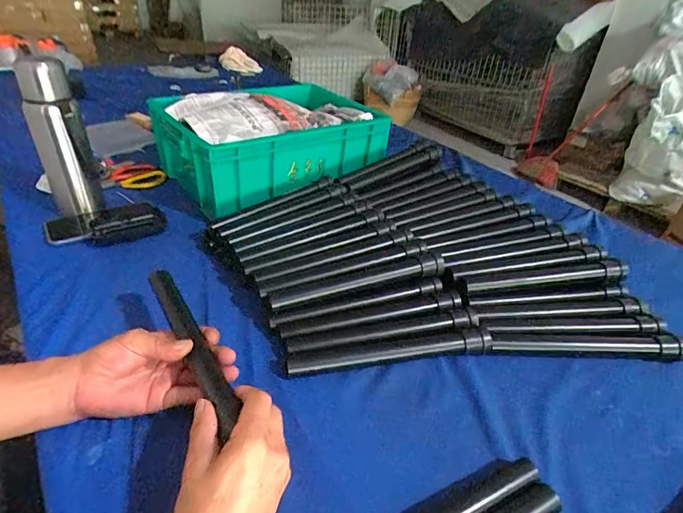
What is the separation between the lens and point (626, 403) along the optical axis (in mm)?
457

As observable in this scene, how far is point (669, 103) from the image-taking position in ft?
7.149

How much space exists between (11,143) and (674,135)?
2.787 m

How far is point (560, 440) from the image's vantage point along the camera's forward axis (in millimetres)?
420

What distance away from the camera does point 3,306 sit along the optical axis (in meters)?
1.223

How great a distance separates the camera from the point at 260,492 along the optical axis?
292 millimetres

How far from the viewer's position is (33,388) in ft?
1.205

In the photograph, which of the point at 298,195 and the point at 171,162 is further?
the point at 171,162

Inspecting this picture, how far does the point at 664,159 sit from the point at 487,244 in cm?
204.2

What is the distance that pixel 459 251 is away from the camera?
62.0 cm

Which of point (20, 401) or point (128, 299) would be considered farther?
point (128, 299)

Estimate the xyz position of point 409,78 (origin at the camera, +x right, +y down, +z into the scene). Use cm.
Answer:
(43.6, -114.7, 265.1)

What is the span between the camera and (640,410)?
0.450 meters

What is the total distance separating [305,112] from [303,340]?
1.613ft

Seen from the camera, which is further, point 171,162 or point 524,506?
point 171,162

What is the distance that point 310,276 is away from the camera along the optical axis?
54.9cm

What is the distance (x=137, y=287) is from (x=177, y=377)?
0.950 ft

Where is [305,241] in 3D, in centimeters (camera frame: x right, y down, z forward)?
(-5.3, -2.2, 60.8)

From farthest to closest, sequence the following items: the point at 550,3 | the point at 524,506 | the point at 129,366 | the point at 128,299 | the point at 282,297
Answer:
1. the point at 550,3
2. the point at 128,299
3. the point at 282,297
4. the point at 129,366
5. the point at 524,506

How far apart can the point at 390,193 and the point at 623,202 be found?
2137 millimetres

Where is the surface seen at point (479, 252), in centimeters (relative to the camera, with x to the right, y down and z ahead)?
(21.0, -0.7, 62.6)

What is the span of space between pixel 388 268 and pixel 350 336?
11.7cm

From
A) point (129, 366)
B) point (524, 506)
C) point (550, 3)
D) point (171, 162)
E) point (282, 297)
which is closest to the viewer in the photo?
point (524, 506)
